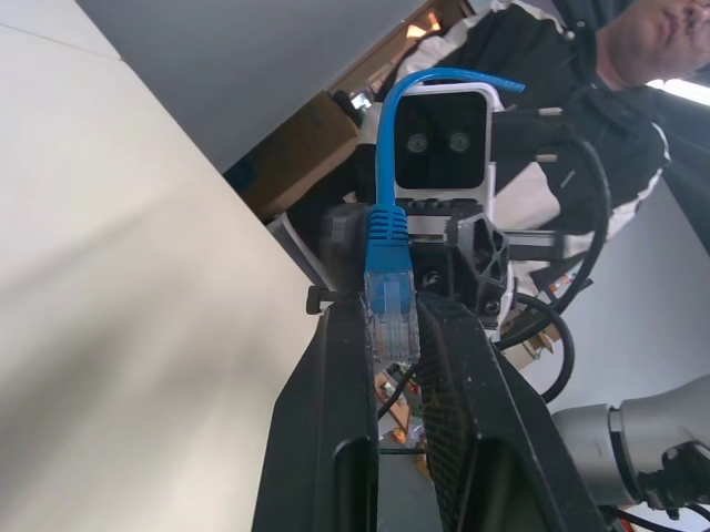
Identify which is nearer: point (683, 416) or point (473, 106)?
point (473, 106)

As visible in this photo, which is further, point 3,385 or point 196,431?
point 196,431

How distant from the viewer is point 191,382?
0.279 metres

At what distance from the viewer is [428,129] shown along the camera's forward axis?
0.177 meters

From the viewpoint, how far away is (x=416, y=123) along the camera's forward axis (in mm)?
177

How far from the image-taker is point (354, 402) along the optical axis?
0.208ft

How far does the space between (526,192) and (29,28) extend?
29.09 inches

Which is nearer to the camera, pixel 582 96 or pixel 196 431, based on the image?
pixel 196 431

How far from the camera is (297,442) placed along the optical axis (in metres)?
0.061

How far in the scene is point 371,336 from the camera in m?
0.091

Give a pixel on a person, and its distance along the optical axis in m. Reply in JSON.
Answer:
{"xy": [653, 32], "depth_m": 0.781}

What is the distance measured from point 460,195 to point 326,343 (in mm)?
131

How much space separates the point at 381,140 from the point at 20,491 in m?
0.183

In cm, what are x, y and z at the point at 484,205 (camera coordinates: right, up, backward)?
(5.5, 2.7, -18.6)

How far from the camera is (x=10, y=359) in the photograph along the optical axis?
0.614 feet

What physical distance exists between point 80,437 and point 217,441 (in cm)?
8.9

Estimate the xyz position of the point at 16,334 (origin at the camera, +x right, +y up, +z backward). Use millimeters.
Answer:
(-154, -30, -197)

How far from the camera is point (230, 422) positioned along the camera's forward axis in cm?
28.7
